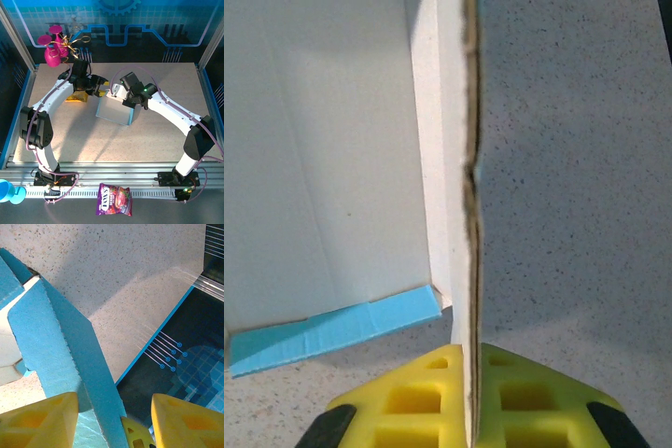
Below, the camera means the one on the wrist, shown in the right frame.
* **farther from viewpoint pixel [250, 131] vs pixel [430, 176]:** Pixel [430, 176]
* **depth reading for pixel [519, 239]:** 32 cm
* **distance from camera to pixel [359, 205]:** 22 cm
